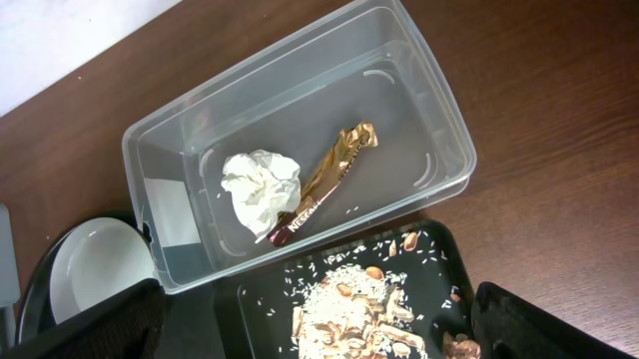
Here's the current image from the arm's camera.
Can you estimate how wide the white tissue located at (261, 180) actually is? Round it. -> Best guess: 8 centimeters.
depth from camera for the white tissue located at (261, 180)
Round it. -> About 36 centimeters.
